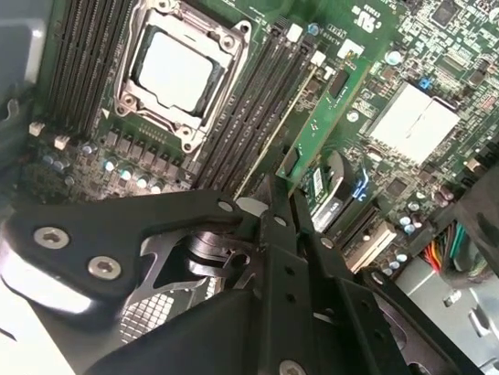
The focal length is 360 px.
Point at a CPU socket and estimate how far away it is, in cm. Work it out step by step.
Pixel: (175, 68)
Edges: (122, 59), (231, 91)
Apparent size = √((231 - 122)² + (91 - 59)²) = 114 px
Physical size ≈ 7.7 cm
Depth = focal length · physical size / apparent size = 360 · 7.7 / 114 = 24.3 cm
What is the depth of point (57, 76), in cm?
25.9
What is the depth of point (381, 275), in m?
0.127
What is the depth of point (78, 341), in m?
0.070
